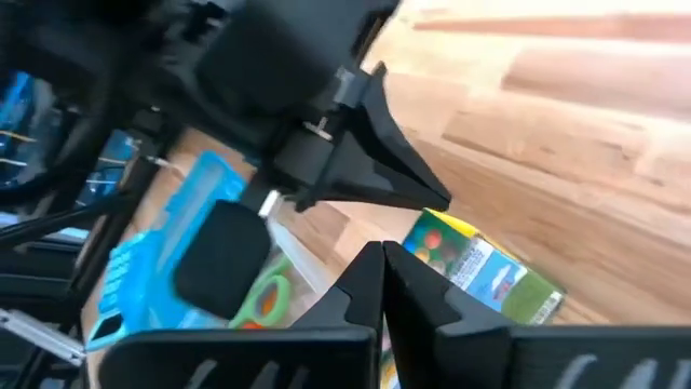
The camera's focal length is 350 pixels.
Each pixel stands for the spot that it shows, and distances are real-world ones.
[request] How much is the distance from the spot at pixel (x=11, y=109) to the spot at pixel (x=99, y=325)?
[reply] 317.4 centimetres
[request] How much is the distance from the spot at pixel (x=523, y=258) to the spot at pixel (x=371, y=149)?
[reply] 10.6 centimetres
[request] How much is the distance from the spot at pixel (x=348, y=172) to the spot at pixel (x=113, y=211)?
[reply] 57.4 centimetres
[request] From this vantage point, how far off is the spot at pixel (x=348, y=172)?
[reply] 17.4 centimetres
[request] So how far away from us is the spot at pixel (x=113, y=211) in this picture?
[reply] 58.3 centimetres
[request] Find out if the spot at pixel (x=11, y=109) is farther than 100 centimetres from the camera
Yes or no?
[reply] yes
